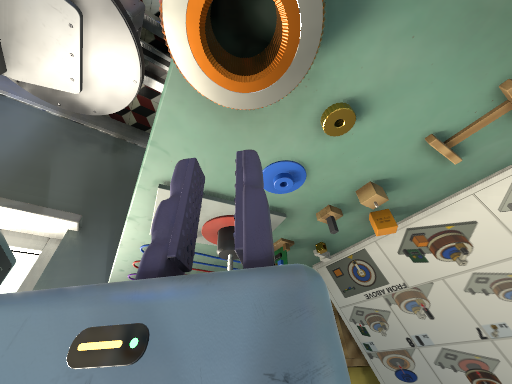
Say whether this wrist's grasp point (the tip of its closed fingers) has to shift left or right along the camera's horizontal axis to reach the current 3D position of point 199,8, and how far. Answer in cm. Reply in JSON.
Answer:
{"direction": "left", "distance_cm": 2.0}

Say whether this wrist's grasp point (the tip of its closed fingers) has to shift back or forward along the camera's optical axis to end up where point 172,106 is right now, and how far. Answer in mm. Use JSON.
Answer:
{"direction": "forward", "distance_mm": 75}

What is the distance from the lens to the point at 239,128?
8.37 inches

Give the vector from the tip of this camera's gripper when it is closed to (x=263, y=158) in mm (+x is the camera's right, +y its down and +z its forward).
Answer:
(18, -22, 126)

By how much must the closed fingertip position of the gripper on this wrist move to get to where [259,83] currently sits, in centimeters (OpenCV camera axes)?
(1.2, -5.6, 2.6)

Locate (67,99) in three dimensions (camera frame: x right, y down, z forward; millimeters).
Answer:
(-619, -304, 710)

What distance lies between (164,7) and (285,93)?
0.269 feet

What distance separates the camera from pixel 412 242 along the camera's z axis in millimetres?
349

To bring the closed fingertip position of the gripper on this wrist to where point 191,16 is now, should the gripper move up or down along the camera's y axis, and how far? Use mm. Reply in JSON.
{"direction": "up", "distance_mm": 77}

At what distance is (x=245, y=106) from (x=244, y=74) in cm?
2.0

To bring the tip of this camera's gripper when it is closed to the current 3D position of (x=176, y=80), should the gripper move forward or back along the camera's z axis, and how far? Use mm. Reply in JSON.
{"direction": "forward", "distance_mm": 58}

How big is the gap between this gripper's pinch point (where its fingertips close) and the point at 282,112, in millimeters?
108

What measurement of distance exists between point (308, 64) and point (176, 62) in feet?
0.267

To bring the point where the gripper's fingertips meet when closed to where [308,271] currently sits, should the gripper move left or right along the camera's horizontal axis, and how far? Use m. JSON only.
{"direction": "right", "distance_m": 0.023}

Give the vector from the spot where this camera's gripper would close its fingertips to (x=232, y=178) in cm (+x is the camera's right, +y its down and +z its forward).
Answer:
(-1.9, -0.1, 14.9)

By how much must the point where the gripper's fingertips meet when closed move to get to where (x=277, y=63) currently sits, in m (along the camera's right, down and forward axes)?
(0.023, -0.064, 0.018)

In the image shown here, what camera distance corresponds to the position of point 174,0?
0.110 meters

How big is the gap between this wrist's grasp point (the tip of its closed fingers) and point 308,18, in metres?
0.087

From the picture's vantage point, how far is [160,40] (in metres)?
0.806

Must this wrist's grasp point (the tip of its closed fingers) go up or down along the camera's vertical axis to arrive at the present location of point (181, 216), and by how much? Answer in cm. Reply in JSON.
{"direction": "down", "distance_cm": 2.6}
